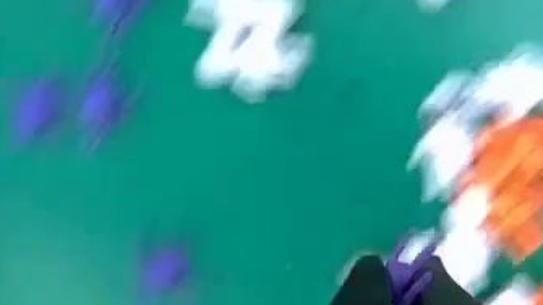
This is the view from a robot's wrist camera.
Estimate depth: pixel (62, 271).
That's 231 millimetres.
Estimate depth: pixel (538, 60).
That's 167 millimetres.
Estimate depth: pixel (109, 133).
That's 221 millimetres.
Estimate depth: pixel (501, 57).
That's 171 millimetres.
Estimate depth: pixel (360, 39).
That's 187 millimetres.
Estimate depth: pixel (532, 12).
That's 169 millimetres.
